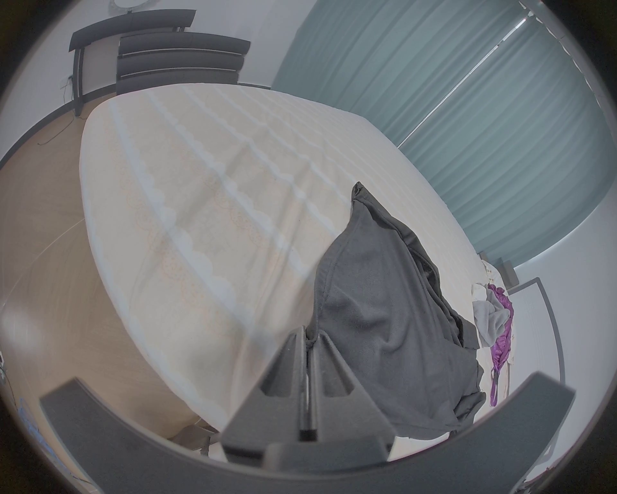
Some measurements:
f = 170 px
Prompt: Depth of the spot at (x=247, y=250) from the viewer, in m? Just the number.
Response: 0.150

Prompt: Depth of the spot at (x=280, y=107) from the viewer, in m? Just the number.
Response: 0.359

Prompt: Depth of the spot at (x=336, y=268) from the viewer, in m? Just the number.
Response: 0.178

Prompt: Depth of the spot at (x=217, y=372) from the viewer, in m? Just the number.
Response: 0.094

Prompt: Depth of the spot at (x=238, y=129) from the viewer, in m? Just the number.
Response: 0.228

